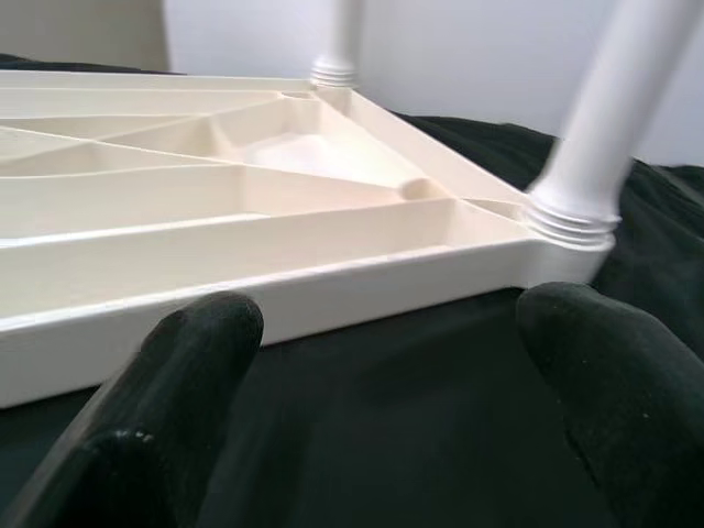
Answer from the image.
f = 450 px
1. Quick one: depth of the spot at 414,259, in centimetres?
About 19 centimetres
2. what is distance of the spot at 651,73 to the camera
Use centimetres.
About 18 centimetres
3. How far does the spot at 515,206 lie from the point of view of this shot, in centimetres?
About 25 centimetres
4. How far does the camera sit from the spot at 345,72, in centimetres?
About 49 centimetres
